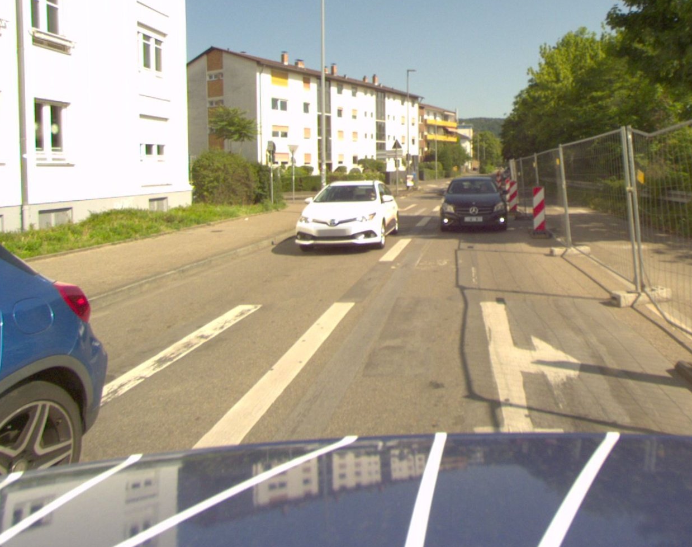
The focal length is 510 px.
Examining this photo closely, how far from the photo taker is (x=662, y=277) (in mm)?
7263

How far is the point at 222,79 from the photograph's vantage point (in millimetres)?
54672

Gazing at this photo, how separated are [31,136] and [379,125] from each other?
193ft

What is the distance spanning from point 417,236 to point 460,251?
9.60 ft

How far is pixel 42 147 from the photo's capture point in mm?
13212

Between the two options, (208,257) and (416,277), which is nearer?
(416,277)

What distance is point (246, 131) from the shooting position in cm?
2543

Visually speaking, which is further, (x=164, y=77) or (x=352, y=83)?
(x=352, y=83)

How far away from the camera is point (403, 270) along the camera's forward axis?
29.3ft

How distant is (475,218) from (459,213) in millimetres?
445

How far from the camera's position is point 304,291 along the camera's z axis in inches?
312

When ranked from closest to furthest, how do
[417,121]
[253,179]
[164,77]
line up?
[164,77] < [253,179] < [417,121]

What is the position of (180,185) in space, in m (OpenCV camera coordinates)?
(-5.51, -3.11, 18.67)

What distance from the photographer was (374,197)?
1137 cm

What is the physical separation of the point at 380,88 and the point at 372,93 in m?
2.05

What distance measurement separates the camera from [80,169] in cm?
1413

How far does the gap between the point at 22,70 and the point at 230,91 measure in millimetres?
44578

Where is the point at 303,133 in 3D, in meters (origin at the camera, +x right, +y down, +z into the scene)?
(-4.43, -15.56, 56.86)

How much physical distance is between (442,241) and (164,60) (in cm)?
1153

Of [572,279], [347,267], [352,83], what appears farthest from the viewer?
[352,83]

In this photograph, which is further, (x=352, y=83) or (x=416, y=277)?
(x=352, y=83)

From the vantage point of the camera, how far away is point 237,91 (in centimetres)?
5338

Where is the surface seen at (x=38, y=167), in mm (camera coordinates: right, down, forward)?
(-6957, -2568, 13132)
